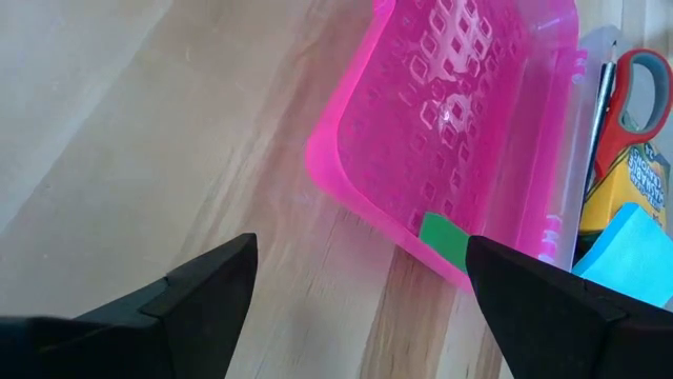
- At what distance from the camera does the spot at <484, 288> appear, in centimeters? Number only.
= 9.7
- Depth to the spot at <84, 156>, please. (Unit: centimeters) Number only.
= 11.1
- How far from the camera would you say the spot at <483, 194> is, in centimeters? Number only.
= 19.1
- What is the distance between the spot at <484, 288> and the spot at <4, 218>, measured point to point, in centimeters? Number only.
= 14.2
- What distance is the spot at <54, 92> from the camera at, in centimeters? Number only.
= 11.0
